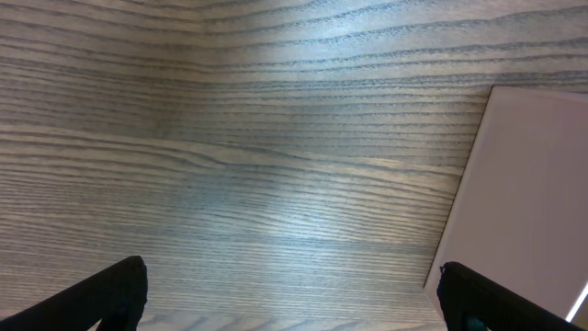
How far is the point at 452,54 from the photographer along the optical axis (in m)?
0.192

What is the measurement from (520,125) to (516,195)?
42mm

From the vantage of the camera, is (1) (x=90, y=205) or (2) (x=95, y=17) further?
(1) (x=90, y=205)

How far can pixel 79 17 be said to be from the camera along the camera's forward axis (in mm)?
168

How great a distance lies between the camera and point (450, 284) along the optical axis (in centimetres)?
8.9

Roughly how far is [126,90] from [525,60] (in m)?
0.261

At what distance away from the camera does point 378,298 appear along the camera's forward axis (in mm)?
271

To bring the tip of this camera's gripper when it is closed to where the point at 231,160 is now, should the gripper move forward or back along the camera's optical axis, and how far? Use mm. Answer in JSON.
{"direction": "forward", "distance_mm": 113}

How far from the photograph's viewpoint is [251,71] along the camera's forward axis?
18.6 centimetres

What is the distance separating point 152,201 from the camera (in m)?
0.216

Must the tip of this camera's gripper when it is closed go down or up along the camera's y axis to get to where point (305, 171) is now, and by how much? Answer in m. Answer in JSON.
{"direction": "up", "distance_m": 0.030}

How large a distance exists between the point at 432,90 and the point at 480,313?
16.0cm

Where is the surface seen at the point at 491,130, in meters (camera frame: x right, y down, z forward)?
(0.133, -0.025, 0.201)

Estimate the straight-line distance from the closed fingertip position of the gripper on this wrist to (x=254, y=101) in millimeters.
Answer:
127

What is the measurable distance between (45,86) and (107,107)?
0.036 meters

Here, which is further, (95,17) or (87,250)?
(87,250)

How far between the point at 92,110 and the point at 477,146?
26.2 centimetres

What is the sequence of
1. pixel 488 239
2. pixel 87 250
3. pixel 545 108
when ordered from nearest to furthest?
1. pixel 545 108
2. pixel 488 239
3. pixel 87 250

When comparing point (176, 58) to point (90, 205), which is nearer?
point (176, 58)

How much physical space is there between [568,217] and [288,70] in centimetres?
16.8

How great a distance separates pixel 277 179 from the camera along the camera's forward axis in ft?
0.710

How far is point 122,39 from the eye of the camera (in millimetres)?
174

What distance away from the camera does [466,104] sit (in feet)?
0.674

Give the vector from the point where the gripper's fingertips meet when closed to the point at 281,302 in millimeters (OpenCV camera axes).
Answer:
(-11, 86, 168)

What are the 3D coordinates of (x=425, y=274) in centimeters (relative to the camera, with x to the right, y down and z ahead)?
(11.6, 9.6, 26.4)

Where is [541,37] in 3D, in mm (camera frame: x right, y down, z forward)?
(160, -84, 192)

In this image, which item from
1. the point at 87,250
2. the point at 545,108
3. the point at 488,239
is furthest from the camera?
the point at 87,250
